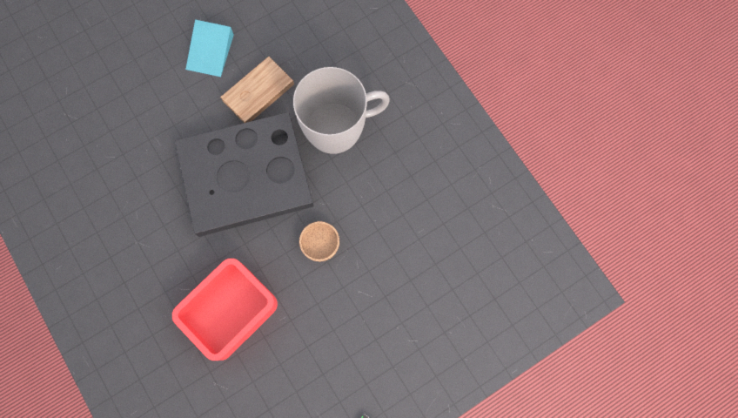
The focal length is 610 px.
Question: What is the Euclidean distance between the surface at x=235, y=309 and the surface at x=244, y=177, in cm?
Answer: 18

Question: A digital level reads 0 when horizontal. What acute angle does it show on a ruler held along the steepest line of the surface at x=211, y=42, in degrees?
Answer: 18

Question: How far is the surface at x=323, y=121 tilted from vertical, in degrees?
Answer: 90

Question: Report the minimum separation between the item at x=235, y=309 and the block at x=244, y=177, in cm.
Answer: 5

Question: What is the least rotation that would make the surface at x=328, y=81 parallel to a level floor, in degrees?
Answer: 87

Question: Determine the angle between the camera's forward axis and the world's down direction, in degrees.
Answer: 14

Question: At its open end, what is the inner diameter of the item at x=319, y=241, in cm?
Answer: 5

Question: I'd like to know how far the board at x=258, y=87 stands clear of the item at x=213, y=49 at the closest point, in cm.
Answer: 3

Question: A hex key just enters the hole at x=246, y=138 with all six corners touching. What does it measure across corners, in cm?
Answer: 3

